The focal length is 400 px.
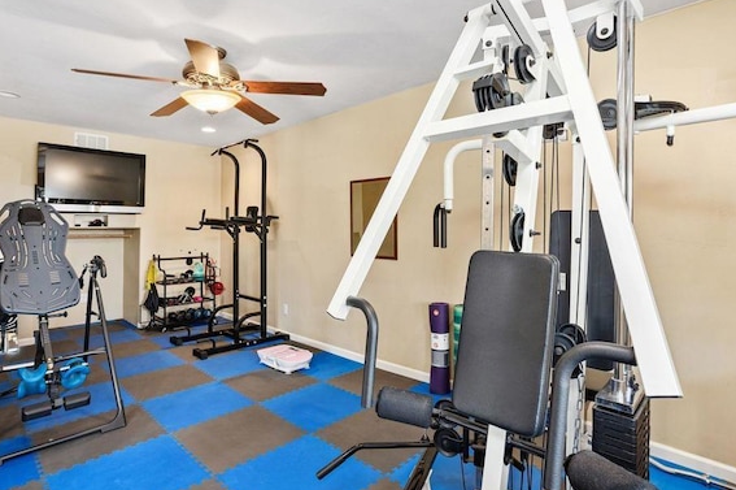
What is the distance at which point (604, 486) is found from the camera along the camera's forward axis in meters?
0.78

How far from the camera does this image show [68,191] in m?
4.87

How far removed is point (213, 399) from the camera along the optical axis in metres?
3.22

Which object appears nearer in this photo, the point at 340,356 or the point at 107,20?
the point at 107,20

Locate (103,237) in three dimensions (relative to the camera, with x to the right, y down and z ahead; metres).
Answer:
(-3.74, -0.11, 5.62)

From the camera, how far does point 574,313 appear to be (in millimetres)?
1981

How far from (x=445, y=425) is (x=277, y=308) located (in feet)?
13.3

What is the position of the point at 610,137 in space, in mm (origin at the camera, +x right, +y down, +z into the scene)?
(1516, -674, 2526)

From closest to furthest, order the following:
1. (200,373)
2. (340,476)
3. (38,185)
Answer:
(340,476), (200,373), (38,185)

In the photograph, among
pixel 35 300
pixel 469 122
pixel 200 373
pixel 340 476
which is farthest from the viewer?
pixel 200 373

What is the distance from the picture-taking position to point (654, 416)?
248cm

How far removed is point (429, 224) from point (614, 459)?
2442 millimetres

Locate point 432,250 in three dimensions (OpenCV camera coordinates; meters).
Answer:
(0.57, 0.04, 3.58)

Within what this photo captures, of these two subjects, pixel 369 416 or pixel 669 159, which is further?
pixel 369 416

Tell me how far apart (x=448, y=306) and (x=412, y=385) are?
0.80m

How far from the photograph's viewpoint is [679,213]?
2380 millimetres

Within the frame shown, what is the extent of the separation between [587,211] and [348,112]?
292 cm

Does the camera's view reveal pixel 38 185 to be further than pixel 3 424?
Yes

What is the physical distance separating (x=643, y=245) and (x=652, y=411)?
1.02m

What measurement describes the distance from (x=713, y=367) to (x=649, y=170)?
117 cm

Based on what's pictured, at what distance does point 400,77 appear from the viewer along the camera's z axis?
3.40 meters

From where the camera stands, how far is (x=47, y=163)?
4709 millimetres

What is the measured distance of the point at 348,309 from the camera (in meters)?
1.19
